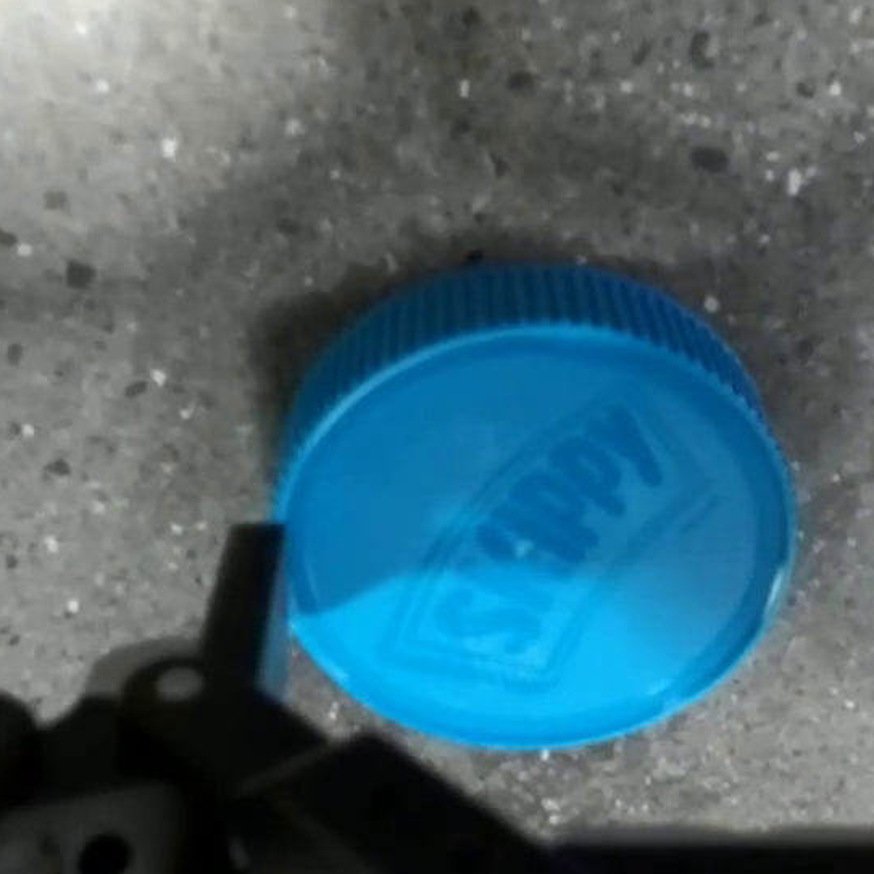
Q: Let's figure out how wide the blue lid is.
A) 3 inches
B) 6 inches
A: A
